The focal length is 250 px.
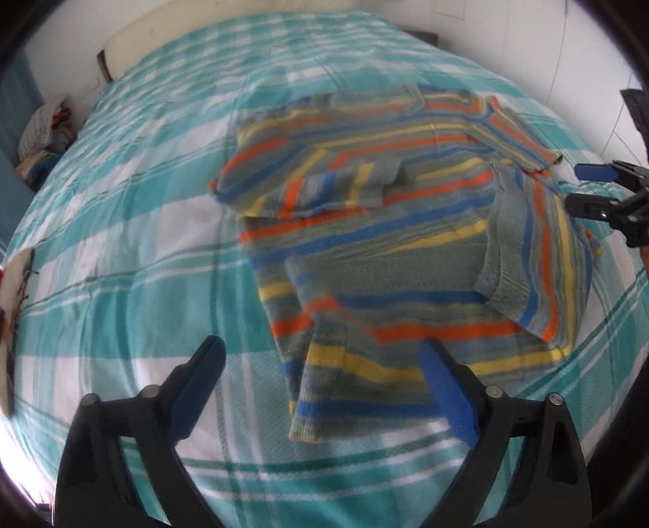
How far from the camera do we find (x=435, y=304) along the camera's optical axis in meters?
0.15

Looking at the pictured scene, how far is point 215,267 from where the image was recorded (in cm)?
19.0

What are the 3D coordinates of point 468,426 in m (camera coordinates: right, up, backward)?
(0.045, -0.048, -0.056)

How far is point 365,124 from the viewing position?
26.5 cm

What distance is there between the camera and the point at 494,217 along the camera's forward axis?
174mm

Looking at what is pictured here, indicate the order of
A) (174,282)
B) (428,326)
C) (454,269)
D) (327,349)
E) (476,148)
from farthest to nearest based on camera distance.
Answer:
(476,148)
(174,282)
(454,269)
(428,326)
(327,349)

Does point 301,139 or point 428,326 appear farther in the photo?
point 301,139

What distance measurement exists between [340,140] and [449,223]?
0.15 metres

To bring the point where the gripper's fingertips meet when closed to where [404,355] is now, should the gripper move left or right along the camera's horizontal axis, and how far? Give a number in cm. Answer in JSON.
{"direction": "right", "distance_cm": 4.5}

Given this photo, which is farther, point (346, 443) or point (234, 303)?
point (234, 303)

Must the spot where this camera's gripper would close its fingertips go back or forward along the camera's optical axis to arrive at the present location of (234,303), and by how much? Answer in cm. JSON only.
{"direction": "forward", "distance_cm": 4.2}

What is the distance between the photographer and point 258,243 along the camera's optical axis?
0.19 metres

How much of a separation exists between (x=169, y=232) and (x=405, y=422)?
251mm

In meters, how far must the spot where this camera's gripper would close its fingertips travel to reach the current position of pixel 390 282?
0.06

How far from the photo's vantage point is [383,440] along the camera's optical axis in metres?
0.12

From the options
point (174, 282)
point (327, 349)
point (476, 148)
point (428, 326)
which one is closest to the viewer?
point (327, 349)

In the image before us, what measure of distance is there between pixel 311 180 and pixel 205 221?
107 mm

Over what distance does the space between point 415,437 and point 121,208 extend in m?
0.39

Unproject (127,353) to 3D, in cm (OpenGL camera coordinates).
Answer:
(-16.1, -7.0, -15.4)

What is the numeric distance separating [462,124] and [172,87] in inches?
36.46

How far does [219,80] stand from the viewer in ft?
1.64

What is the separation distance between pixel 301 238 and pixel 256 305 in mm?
59

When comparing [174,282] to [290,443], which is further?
[174,282]

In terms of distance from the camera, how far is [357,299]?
0.505ft

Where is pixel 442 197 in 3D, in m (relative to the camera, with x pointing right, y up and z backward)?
(0.107, 0.063, -0.196)

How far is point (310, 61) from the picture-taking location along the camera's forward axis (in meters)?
0.44

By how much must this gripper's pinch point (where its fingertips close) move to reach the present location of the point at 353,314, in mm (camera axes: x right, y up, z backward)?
(19, 8, -11)
